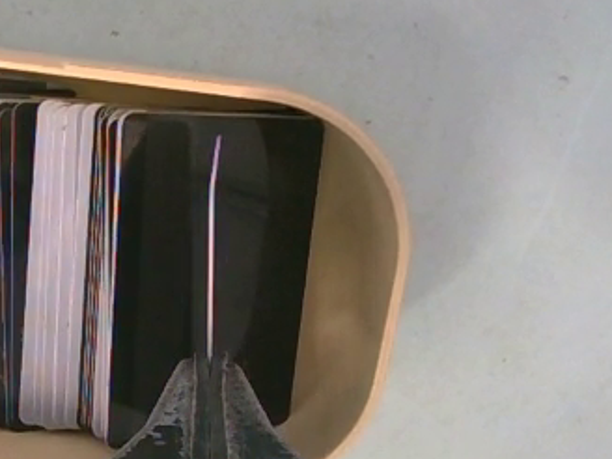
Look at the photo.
Depth to the spot at pixel (191, 183), please.
A: 19 centimeters
B: 28 centimeters

A

Relative to the camera, is the spot at pixel (596, 0) farther off than the spot at pixel (27, 275)?
A: Yes
B: No

A

Which of the spot at pixel (551, 430) or the spot at pixel (454, 13) is the shorter distance from the camera?
A: the spot at pixel (551, 430)
B: the spot at pixel (454, 13)

B

How much is the distance from the spot at pixel (306, 181) to the spot at pixel (204, 333)?
A: 16 centimeters
B: 5 centimeters
C: 7 centimeters
D: 11 centimeters

B

Tell me the distance from the viewpoint to the spot at pixel (204, 333).
A: 20 centimeters
B: 43 centimeters

A

Quick check: how far is the spot at pixel (454, 13) from the spot at pixel (191, 183)?
A: 9 centimeters
B: 15 centimeters

A

What distance separates the spot at pixel (306, 181) from the camera?
A: 45 centimeters
B: 99 centimeters
C: 9 centimeters
D: 20 centimeters

D

